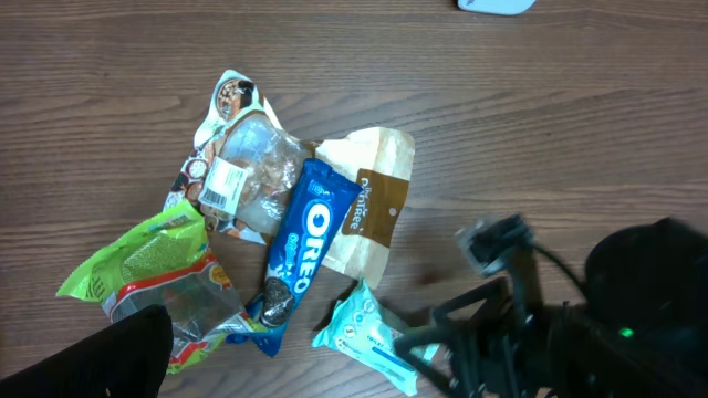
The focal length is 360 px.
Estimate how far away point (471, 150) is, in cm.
41.5
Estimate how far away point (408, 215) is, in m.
0.400
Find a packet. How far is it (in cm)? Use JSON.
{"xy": [325, 194], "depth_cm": 31.7}
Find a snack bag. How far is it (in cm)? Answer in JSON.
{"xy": [156, 269], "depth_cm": 31.0}
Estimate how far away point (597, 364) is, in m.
0.066
